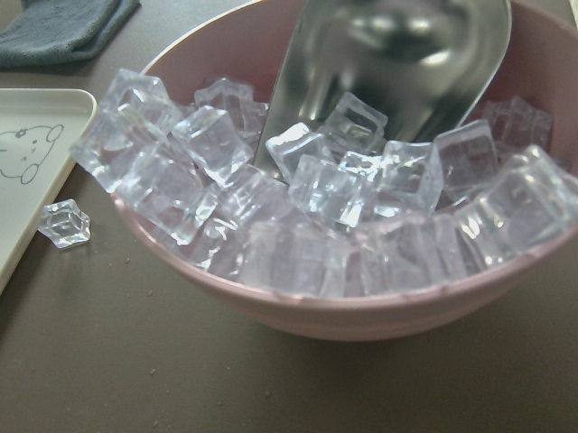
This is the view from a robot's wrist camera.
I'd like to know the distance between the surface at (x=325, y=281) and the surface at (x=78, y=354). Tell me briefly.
approx 17.7 centimeters
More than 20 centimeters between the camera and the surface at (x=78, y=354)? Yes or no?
yes
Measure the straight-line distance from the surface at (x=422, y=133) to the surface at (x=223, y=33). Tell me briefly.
It comes to 11.4 centimeters.
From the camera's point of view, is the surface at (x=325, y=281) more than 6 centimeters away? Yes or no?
yes
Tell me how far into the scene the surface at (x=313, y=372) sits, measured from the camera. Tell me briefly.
Depth: 21.3 centimeters.
